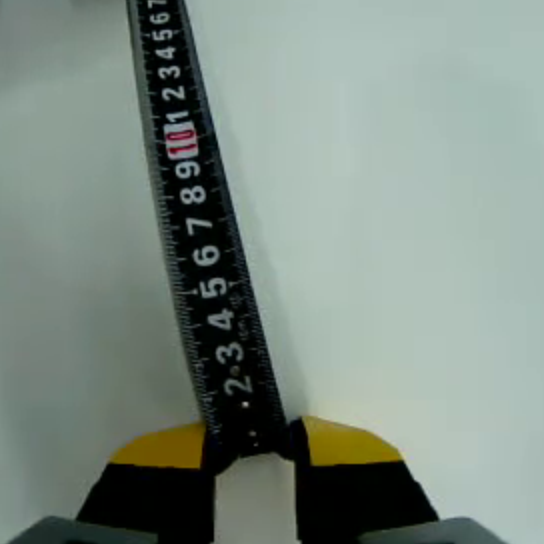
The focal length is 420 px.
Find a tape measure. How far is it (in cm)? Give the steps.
Position in the image: (221, 327)
Edge pixels: (158, 216), (230, 199)
Size in the image = √((230 − 158)² + (216 − 199)²) = 74 px
Actual size ≈ 2.2 cm
Depth = focal length × actual size ÷ size in the image = 420 × 2.2 ÷ 74 = 12.5 cm
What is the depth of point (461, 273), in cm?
13.3
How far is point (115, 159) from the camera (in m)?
0.151
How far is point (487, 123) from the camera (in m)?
0.146
